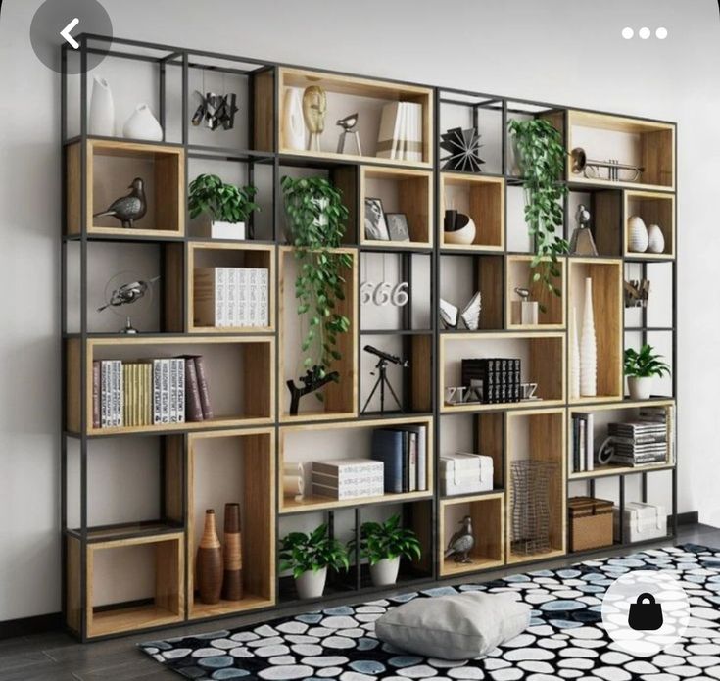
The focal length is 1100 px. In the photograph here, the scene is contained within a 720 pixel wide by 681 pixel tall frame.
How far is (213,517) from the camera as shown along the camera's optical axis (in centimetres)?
468

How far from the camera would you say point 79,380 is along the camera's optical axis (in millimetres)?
4301

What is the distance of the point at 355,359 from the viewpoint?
5.02 meters

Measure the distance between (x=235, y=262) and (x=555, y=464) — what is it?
2.06 m

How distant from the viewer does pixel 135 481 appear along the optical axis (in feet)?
15.3

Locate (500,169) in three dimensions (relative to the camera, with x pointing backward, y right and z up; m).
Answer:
(-5.77, 0.73, 0.90)

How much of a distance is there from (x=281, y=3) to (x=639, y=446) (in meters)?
3.04

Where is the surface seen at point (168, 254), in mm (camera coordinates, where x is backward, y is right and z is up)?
(-4672, -816, 366)

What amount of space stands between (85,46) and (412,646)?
265 centimetres

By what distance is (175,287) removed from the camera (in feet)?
15.1

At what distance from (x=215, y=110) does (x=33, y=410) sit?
1.47m

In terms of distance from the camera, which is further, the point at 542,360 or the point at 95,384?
the point at 542,360

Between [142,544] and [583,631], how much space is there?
186cm

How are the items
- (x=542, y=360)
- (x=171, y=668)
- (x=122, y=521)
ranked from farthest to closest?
(x=542, y=360)
(x=122, y=521)
(x=171, y=668)

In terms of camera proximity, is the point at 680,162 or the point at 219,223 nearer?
the point at 219,223

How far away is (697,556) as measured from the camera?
223 inches

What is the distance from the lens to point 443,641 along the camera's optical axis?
3.94 meters

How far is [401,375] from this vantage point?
17.9 feet

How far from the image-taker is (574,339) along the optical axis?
5922mm

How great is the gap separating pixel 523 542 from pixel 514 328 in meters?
1.13

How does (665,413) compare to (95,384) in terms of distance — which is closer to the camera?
(95,384)

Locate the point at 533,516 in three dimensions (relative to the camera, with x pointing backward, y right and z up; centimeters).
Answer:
(-575, 91, -92)

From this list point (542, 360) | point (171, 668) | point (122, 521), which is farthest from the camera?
point (542, 360)
